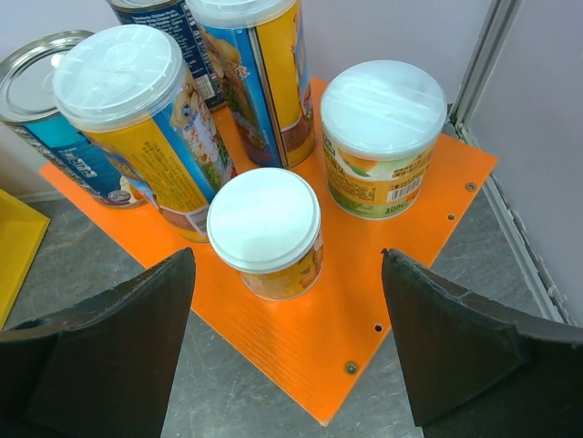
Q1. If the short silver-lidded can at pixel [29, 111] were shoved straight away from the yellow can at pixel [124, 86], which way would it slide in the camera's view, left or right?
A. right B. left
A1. B.

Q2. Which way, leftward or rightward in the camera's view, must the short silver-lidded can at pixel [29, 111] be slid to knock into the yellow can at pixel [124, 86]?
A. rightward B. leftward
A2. A.

